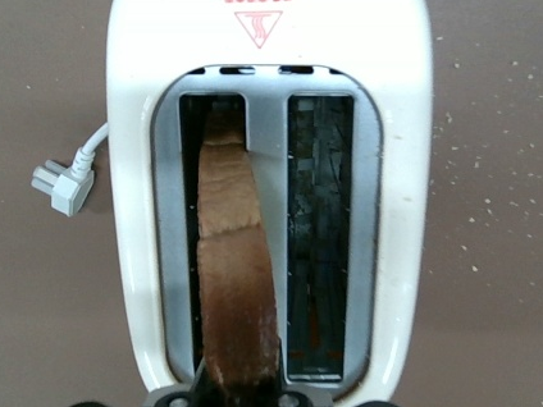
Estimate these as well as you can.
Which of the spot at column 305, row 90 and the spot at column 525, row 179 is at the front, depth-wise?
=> spot at column 305, row 90
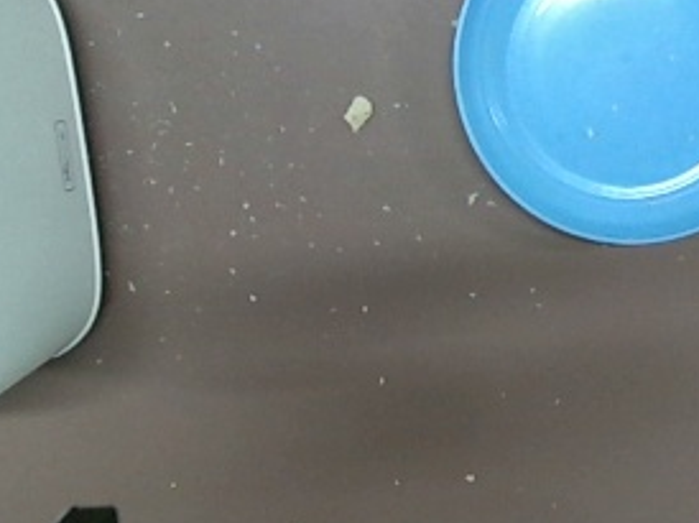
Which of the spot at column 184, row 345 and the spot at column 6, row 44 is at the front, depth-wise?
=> spot at column 6, row 44
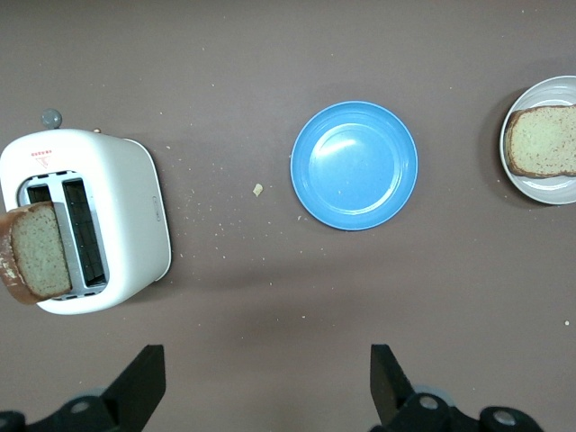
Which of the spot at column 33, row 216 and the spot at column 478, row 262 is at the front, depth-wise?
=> spot at column 33, row 216
